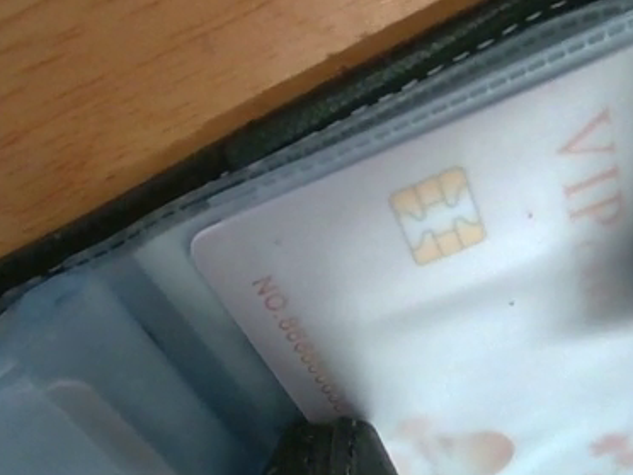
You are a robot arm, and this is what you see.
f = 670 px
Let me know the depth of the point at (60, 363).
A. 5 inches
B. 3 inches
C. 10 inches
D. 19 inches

B.

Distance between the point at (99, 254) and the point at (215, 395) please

1 inch

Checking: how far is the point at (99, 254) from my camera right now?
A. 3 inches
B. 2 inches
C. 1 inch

A.

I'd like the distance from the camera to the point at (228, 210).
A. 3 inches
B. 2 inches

A.

